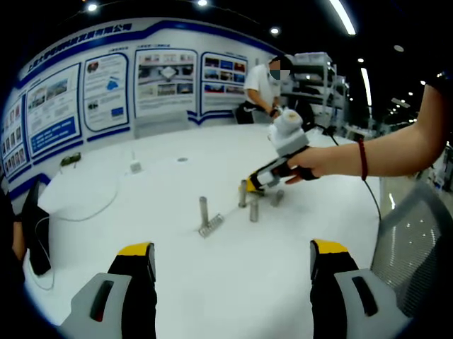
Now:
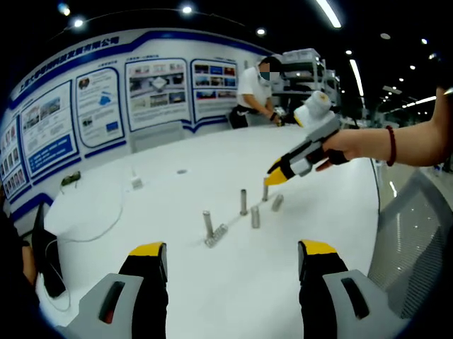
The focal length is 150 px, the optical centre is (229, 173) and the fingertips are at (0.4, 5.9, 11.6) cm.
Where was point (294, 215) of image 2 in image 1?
[295, 212]
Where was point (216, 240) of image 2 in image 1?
[211, 229]
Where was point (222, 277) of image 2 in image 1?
[214, 269]
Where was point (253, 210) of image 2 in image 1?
[252, 203]
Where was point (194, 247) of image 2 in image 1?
[187, 236]
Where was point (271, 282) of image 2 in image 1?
[268, 279]
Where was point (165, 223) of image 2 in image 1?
[159, 209]
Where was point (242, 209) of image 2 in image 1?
[241, 201]
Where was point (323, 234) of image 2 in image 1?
[324, 234]
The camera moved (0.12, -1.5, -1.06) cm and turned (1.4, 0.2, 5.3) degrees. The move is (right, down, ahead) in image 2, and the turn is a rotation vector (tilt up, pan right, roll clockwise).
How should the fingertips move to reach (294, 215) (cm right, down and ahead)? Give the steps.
Match in image 1: (295, 212)
Lens distortion: small
Without the rotation = (295, 212) rotated by (-1.4, -0.2, -5.3) degrees = (298, 210)
Shift in y = 210 − 215 = -5 px, too small to triangulate
Depth by eye ≈ 28.8 cm
Right of the camera ≈ 13.8 cm
Down from the camera ≈ 9.0 cm
Offset = (right, down, depth) − fingertips = (13.8, 9.0, 28.8) − (0.4, 5.9, 11.6) = (13.4, 3.1, 17.2) cm
Would closing now pinch that exact spot? no
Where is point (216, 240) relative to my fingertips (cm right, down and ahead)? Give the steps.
Match in image 1: (211, 229)
Lens distortion: small
Without the rotation = (211, 229) rotated by (-1.4, -0.2, -5.3) degrees = (216, 235)
Shift in y = 235 − 240 = -5 px, too small to triangulate
Depth by eye ≈ 24.7 cm
Right of the camera ≈ -2.3 cm
Down from the camera ≈ 11.9 cm
Offset = (right, down, depth) − fingertips = (-2.3, 11.9, 24.7) − (0.4, 5.9, 11.6) = (-2.7, 6.0, 13.1) cm
Would closing now pinch that exact spot? no
